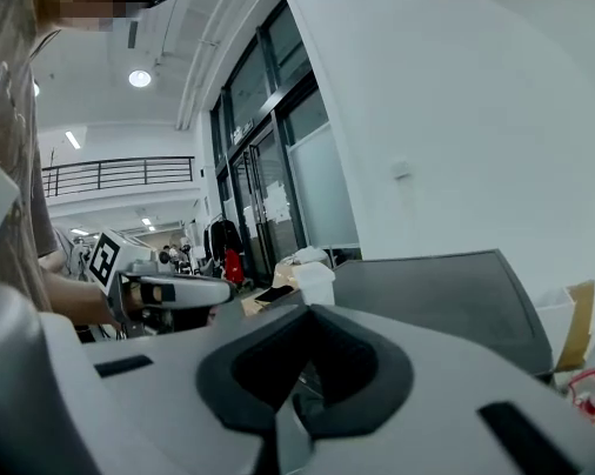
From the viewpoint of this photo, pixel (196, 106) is 12 feet away.
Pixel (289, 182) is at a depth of 7 feet.
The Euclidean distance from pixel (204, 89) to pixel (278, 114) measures 10 feet.
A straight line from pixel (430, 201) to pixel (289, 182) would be 5 feet long.
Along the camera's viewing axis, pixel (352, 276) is 2 feet out.
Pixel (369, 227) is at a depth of 4 feet.
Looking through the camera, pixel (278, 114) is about 6 feet away.
